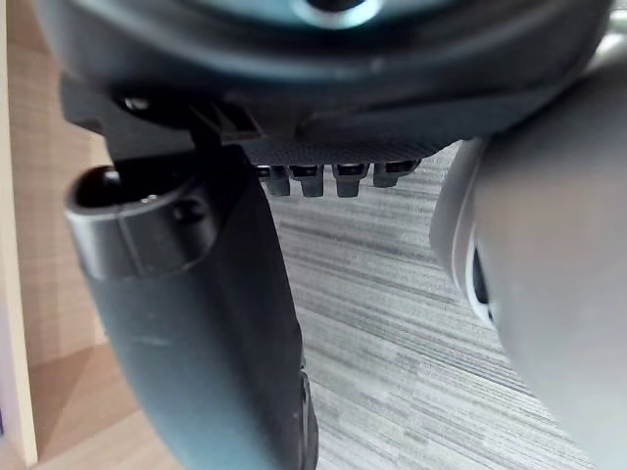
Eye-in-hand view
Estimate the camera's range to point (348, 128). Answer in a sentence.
From where the picture was taken, point (348, 128) is about 0.061 m away.
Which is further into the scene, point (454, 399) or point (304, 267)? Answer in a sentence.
Depth comparison of point (454, 399) and point (304, 267): the farther is point (304, 267).
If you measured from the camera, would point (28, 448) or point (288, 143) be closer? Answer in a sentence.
Between point (28, 448) and point (288, 143), the one closer to the camera is point (288, 143).
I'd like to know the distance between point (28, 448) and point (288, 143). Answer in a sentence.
The 3D distance between point (28, 448) and point (288, 143) comes to 0.850 m.
